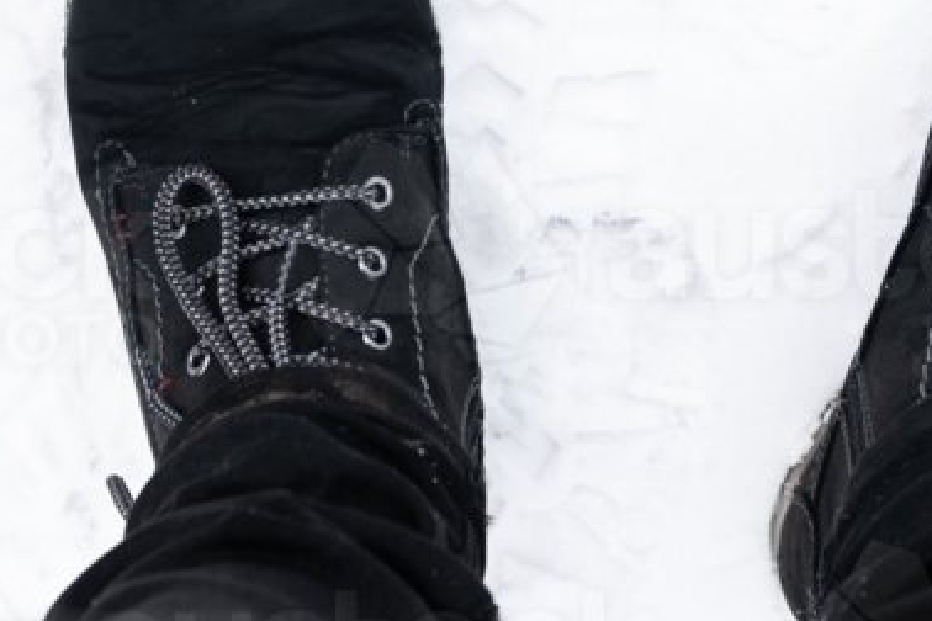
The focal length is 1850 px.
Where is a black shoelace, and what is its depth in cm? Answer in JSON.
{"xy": [245, 240], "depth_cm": 52.2}
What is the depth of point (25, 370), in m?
0.566
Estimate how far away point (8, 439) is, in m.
0.568
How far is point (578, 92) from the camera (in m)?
0.542
